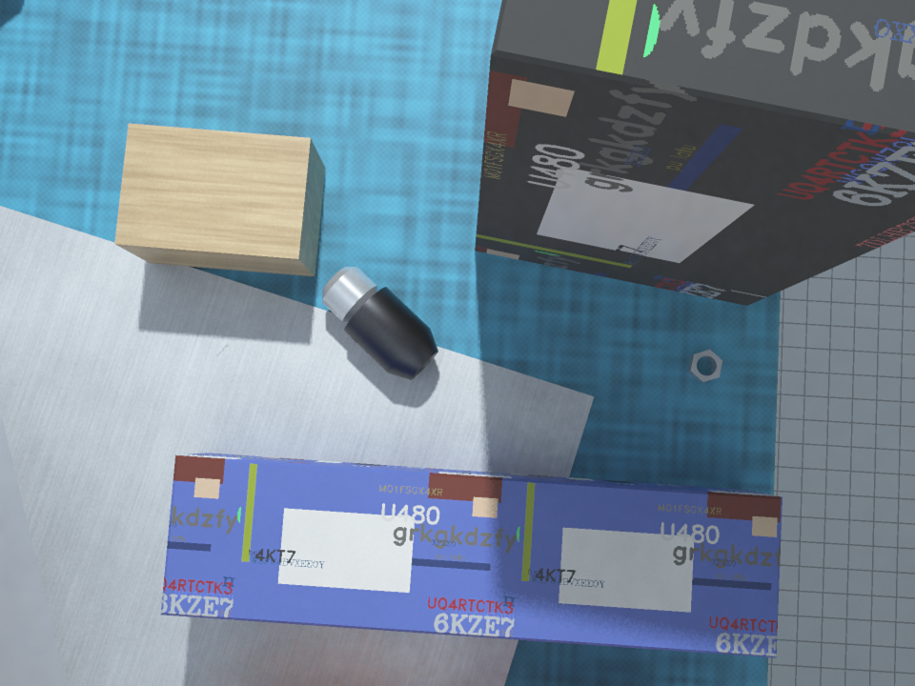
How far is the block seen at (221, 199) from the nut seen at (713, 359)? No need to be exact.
166 millimeters
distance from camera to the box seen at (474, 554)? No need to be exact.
292 millimeters
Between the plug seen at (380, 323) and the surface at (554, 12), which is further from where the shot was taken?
the plug seen at (380, 323)
